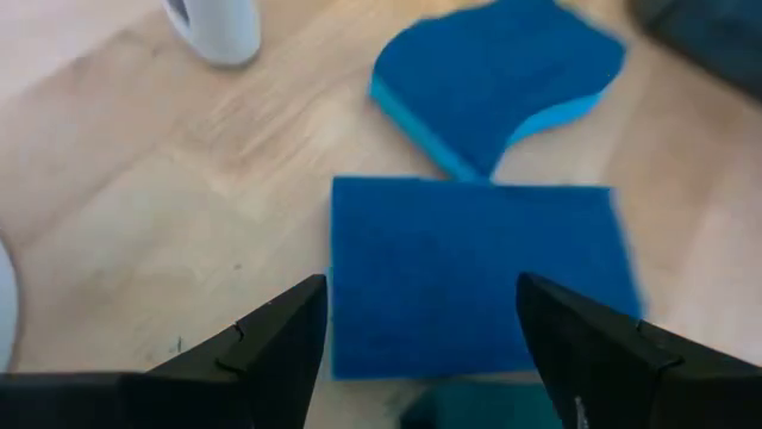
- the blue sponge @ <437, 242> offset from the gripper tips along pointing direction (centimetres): 2
